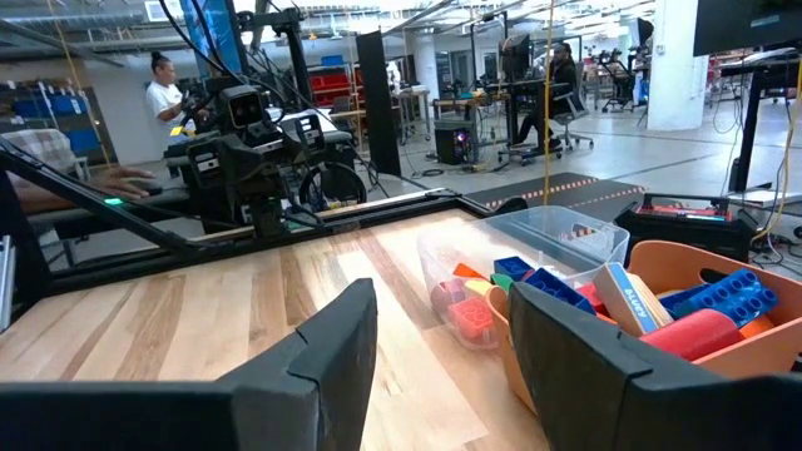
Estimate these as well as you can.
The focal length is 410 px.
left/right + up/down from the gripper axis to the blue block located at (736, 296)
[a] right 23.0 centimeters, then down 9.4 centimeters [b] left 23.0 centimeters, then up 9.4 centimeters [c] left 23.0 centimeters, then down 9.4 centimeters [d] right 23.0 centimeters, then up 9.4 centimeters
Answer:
[a]
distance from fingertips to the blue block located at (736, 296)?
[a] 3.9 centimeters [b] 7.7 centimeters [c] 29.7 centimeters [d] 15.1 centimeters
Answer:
[c]
